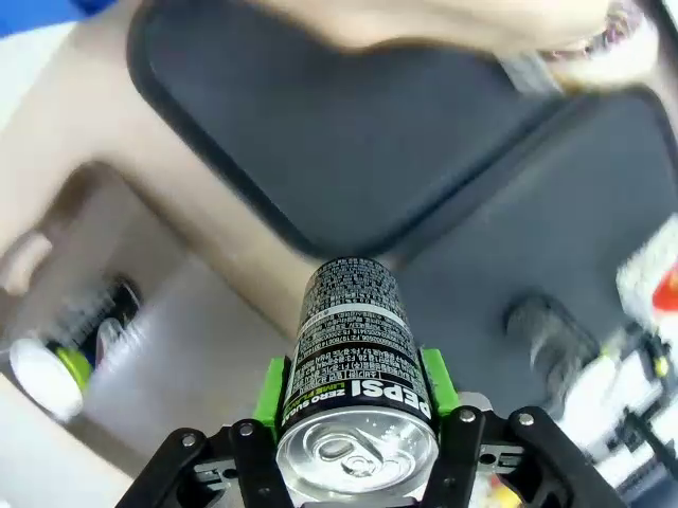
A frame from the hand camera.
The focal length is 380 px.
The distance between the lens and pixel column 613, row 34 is 5.9 inches.
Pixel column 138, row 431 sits 13.4 inches from the camera.
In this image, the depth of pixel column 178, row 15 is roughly 8.0 inches.
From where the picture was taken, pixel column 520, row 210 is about 11.2 inches away.
